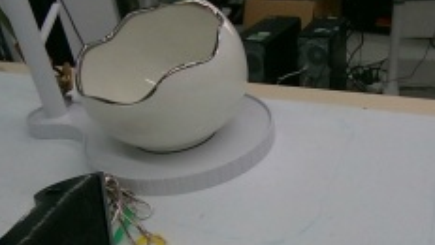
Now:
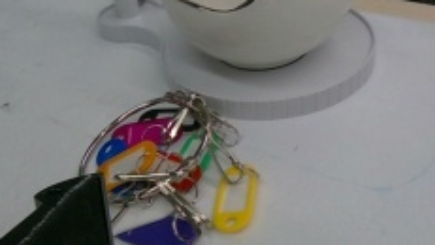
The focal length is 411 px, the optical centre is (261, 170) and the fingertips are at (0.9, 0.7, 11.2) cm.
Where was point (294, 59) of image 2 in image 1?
[202, 140]
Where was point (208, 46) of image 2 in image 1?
[122, 135]
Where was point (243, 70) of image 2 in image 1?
[157, 154]
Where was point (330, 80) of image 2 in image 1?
[232, 155]
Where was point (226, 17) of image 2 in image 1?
[133, 109]
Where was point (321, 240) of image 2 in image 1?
out of view
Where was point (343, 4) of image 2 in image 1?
[236, 92]
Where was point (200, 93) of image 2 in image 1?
[116, 175]
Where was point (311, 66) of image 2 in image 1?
[217, 146]
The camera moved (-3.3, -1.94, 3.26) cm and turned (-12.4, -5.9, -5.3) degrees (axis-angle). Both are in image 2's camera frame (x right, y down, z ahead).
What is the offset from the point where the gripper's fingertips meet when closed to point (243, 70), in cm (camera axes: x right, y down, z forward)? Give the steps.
Match in image 1: (157, 154)
Lens distortion: small
Corrected for the turn = (157, 154) rotated by (12.4, 5.9, 5.3) degrees = (204, 56)
Shift in x = 204 - 243 = -39 px
Pixels from centre = 204 - 261 = -57 px
Depth = (focal length · move right - pixels from centre · move ahead) / shift = (411 · (-3.3) - (-57) · 3.26) / (-39) = (-1356.3 - (-185.82)) / (-39) = -1170.48 / (-39) = 30.0 cm
Right of the camera = (x - centre x) · depth / focal length = (243 - 261) · 30.0 / 411 = -1.3 cm
Down from the camera = (y - centre y) · depth / focal length = (70 - 170) · 30.0 / 411 = -7.3 cm
Offset = (right, down, depth) - fingertips = (-1.3, -7.3, 30.0) - (0.9, 0.7, 11.2) = (-2.2, -8.0, 18.8) cm
Would the fingertips close on that exact spot? no
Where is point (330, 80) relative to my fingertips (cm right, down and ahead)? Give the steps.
Match in image 1: (232, 155)
Lens distortion: small
Corrected for the turn = (232, 155) rotated by (12.4, 5.9, 5.3) degrees = (280, 63)
Shift in x = 280 - 330 = -50 px
Pixels from centre = 280 - 261 = 19 px
Depth = (focal length · move right - pixels from centre · move ahead) / shift = (411 · (-3.3) - 19 · 3.26) / (-50) = (-1356.3 - 61.94) / (-50) = -1418.24 / (-50) = 28.4 cm
Right of the camera = (x - centre x) · depth / focal length = (330 - 261) · 28.4 / 411 = 4.8 cm
Down from the camera = (y - centre y) · depth / focal length = (80 - 170) · 28.4 / 411 = -6.2 cm
Offset = (right, down, depth) - fingertips = (4.8, -6.2, 28.4) - (0.9, 0.7, 11.2) = (3.9, -6.9, 17.2) cm
Would the fingertips close on that exact spot? no
